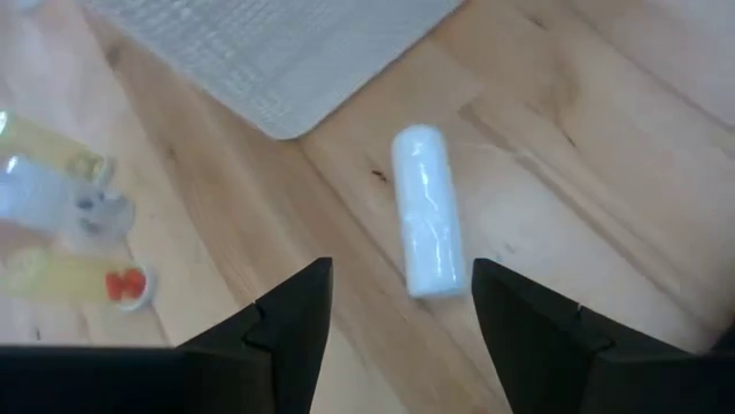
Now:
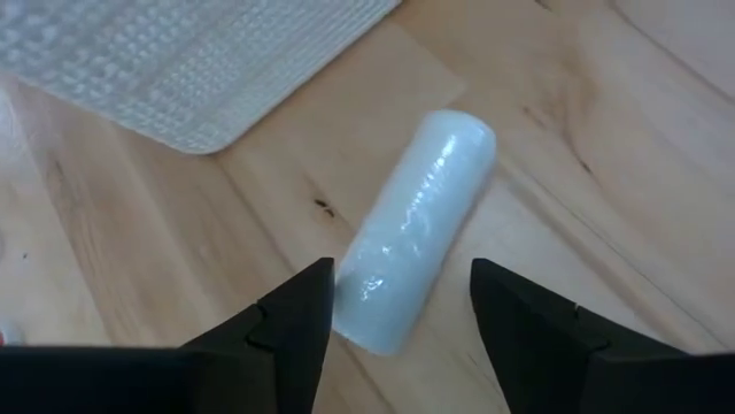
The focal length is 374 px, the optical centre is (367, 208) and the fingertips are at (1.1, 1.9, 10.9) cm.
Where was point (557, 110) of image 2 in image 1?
[550, 103]
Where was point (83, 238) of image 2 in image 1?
[194, 203]
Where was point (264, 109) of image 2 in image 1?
[336, 103]
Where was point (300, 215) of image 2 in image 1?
[361, 182]
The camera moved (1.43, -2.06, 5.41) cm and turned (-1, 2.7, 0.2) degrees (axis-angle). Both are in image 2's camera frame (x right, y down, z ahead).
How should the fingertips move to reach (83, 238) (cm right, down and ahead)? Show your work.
Match in image 1: (194, 203)
Lens distortion: small
Without the rotation = (194, 203) rotated by (1, -2.7, -0.2) degrees = (172, 197)
Disparity in x = 172 - 83 = 89 px
Pixels from centre = 172 - 367 = -195 px
Depth = (focal length * move right - pixels from centre * move ahead) / disparity = (374 * 1.43 - (-195) * 5.41) / 89 = (534.82 - (-1054.95)) / 89 = 1589.77 / 89 = 17.9 cm
Right of the camera: about -13.8 cm
Down from the camera: about 1.5 cm
Offset = (right, down, depth) - fingertips = (-13.8, 1.5, 17.9) - (1.1, 1.9, 10.9) = (-14.9, -0.4, 7.0) cm
Between the fingers? no
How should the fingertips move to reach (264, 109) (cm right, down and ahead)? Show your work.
Match in image 1: (336, 103)
Lens distortion: small
Without the rotation = (336, 103) rotated by (1, -2.7, -0.2) degrees = (318, 96)
Disparity in x = 318 - 264 = 54 px
Pixels from centre = 318 - 367 = -49 px
Depth = (focal length * move right - pixels from centre * move ahead) / disparity = (374 * 1.43 - (-49) * 5.41) / 54 = (534.82 - (-265.09)) / 54 = 799.91 / 54 = 14.8 cm
Right of the camera = (x - centre x) * depth / focal length = (264 - 367) * 14.8 / 374 = -4.1 cm
Down from the camera = (y - centre y) * depth / focal length = (109 - 208) * 14.8 / 374 = -3.9 cm
Offset = (right, down, depth) - fingertips = (-4.1, -3.9, 14.8) - (1.1, 1.9, 10.9) = (-5.2, -5.8, 3.9) cm
Between the fingers? no
